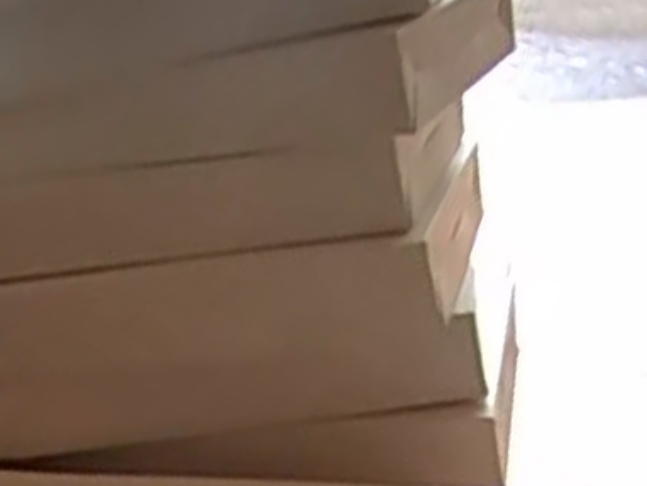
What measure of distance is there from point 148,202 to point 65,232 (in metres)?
0.06

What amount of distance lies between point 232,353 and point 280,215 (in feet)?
0.32

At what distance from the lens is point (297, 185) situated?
0.68m

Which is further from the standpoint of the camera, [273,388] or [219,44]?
[273,388]

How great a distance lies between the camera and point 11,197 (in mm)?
727

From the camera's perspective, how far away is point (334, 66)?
0.64 meters

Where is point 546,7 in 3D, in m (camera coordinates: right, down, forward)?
(0.421, -0.446, 2.583)

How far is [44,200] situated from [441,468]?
265mm

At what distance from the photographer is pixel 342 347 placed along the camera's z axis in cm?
73.2

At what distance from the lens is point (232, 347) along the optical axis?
74.4 cm

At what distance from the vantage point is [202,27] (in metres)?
0.67

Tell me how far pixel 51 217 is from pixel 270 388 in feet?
0.51

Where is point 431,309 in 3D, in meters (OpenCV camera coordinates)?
(0.057, 0.035, 0.717)

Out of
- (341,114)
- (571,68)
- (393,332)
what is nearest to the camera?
(341,114)

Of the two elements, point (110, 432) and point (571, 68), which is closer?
point (110, 432)

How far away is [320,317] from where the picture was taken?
0.72m

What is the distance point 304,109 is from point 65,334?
208mm

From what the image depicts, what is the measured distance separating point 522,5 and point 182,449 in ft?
6.51

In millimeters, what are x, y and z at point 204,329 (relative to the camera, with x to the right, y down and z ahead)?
(-66, 48, 742)

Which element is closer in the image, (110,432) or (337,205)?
(337,205)

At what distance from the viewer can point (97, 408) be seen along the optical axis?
77.6 centimetres

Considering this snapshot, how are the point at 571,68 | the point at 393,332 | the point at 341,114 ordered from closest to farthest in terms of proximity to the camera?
the point at 341,114 < the point at 393,332 < the point at 571,68

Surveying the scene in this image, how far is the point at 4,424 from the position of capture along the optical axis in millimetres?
786
